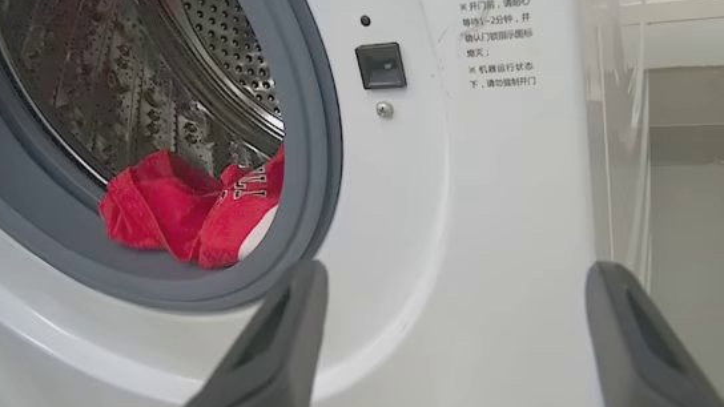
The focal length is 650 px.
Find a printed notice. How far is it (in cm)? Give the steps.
Location: (498, 24)
Opposite edges: (457, 35), (536, 31)
Size in pixels = sqrt((536 - 457)^2 + (35 - 31)^2) = 79 px
Physical size: about 3.1 cm
Depth = focal length * physical size / size in pixels = 650 * 3.1 / 79 = 25.5 cm
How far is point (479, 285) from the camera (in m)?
0.32
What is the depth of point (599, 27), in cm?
27.3
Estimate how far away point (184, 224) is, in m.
0.47
